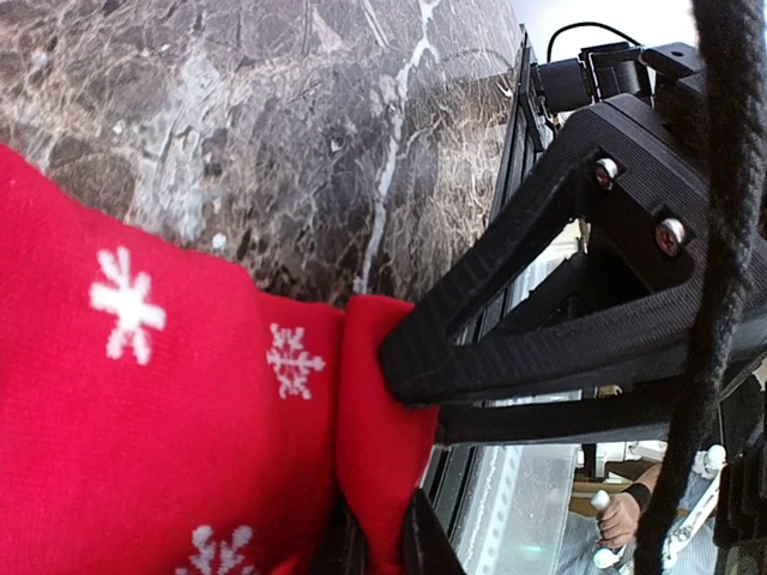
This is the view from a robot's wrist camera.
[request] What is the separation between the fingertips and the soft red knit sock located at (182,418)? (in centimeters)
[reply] 5.5 centimeters
